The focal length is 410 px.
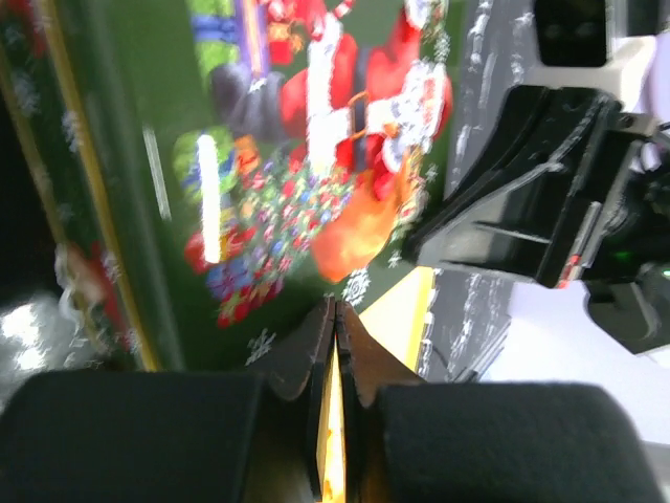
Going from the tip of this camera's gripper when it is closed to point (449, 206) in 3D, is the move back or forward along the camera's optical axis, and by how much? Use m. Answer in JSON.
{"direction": "forward", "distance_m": 0.054}

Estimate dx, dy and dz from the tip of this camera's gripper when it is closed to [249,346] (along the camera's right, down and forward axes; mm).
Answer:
(-25, 9, -23)

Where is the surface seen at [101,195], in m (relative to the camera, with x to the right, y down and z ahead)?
(-0.053, -0.013, 0.091)

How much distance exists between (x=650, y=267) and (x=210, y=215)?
0.30m

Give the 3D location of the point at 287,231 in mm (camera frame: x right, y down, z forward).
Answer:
(-15, -7, 125)

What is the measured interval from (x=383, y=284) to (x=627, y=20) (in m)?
0.18

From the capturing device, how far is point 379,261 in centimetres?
17.9

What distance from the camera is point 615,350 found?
0.73 meters

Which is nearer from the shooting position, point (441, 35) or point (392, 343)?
point (441, 35)

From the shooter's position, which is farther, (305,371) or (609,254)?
(609,254)

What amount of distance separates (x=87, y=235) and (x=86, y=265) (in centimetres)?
1.1

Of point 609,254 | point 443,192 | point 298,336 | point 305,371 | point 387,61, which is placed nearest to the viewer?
point 305,371

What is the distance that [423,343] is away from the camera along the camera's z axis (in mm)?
450

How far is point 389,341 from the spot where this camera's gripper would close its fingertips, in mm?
225

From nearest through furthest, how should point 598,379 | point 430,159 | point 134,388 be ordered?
1. point 134,388
2. point 430,159
3. point 598,379

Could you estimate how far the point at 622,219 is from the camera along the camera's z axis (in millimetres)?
255

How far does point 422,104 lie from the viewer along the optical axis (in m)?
0.17

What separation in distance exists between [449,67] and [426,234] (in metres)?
0.07

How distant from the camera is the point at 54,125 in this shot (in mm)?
88

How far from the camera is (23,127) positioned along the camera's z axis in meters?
0.09

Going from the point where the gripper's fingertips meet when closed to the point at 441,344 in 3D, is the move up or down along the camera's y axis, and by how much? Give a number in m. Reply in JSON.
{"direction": "down", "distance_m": 0.091}

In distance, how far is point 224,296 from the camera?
0.11 metres

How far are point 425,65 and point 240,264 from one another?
11.2 cm

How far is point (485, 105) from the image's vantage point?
0.40m

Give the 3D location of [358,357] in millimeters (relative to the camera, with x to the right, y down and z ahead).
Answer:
(5, 22, 89)

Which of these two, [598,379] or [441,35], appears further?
[598,379]

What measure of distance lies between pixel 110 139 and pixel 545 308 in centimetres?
84.0
